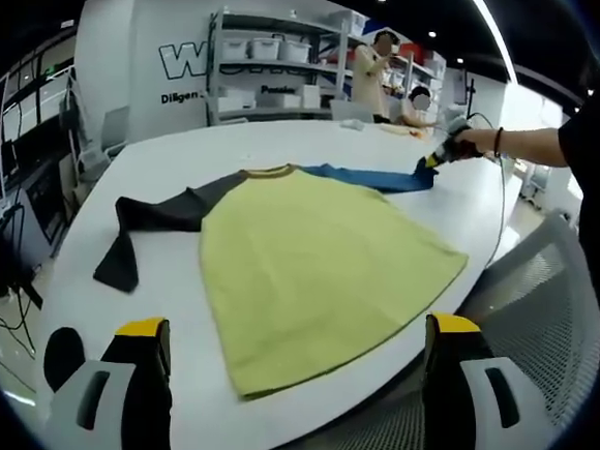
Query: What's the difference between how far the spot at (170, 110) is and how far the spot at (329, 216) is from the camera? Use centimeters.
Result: Roughly 161.4 cm
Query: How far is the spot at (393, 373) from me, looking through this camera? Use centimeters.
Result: Roughly 15.6 cm
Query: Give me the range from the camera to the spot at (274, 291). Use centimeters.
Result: Roughly 23.1 cm
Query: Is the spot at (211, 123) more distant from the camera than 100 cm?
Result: Yes
